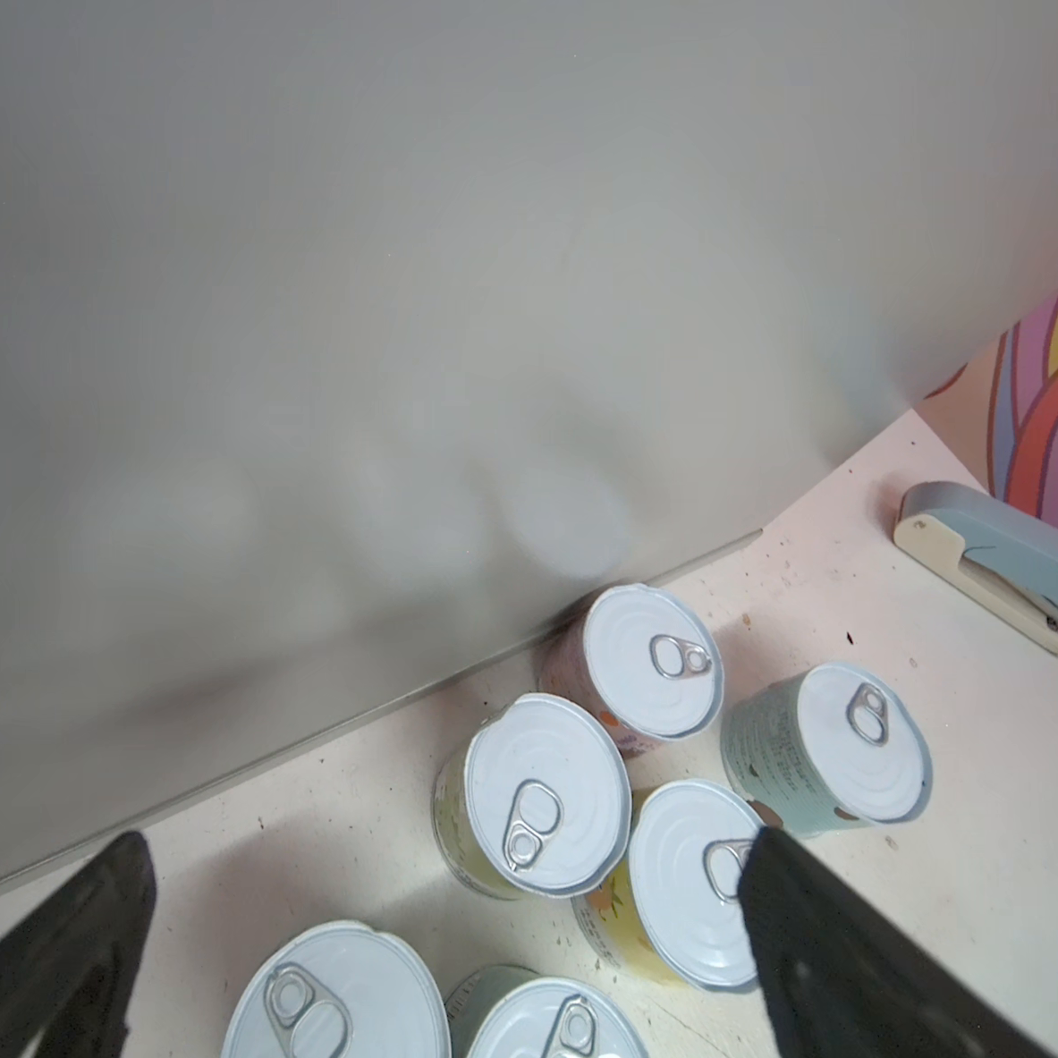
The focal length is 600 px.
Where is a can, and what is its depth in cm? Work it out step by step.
Position in the image: (634, 664)
Endpoints: (579, 618), (708, 725)
Span in the image = √((708 − 579)² + (725 − 618)²) = 168 px
True span ≈ 7.6 cm
Depth = focal length × true span ÷ span in the image = 600 × 7.6 ÷ 168 = 27.1 cm
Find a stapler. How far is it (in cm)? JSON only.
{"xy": [1004, 556], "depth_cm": 42.4}
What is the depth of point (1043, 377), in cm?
52.0
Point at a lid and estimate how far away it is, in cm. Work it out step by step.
Position in the image: (342, 1000)
Endpoints: (241, 997), (440, 997)
Span in the image = 440 − 241 = 199 px
True span ≈ 6.7 cm
Depth = focal length × true span ÷ span in the image = 600 × 6.7 ÷ 199 = 20.2 cm
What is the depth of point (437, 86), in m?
0.060
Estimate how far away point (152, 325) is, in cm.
6.8
